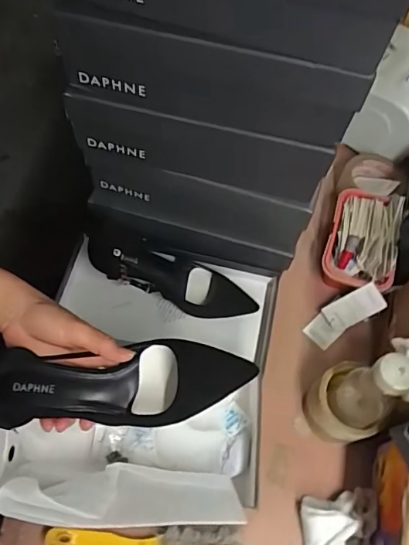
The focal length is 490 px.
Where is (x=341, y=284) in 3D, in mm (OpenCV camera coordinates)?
(200, 17, 726)

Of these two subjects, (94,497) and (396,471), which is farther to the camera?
(396,471)

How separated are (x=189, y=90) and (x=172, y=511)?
1.373 ft

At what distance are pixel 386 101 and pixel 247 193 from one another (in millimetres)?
326

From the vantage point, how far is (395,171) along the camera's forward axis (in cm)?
82.6

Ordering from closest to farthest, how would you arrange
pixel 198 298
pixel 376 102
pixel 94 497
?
pixel 94 497 → pixel 198 298 → pixel 376 102

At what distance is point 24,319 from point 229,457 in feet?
1.04

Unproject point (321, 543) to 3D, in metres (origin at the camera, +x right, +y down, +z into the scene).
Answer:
(0.134, 0.314, 0.566)

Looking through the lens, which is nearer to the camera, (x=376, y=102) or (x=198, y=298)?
(x=198, y=298)

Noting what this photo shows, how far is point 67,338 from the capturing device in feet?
1.40

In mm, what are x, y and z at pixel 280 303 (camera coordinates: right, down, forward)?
(113, 47, 735)

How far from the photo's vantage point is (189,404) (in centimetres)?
44.1

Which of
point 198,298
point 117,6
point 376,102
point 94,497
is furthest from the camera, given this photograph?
point 376,102

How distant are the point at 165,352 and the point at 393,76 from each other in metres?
0.61

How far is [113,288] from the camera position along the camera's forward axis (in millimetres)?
712

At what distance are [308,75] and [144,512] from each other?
441 mm

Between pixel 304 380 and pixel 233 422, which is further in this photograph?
pixel 304 380

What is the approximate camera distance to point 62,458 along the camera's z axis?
1.988 feet

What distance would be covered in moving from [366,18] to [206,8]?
0.418 feet

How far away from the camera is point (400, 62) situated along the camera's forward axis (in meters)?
0.80

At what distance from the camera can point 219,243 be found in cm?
68.6

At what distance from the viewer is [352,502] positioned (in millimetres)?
590

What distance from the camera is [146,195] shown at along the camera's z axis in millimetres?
659
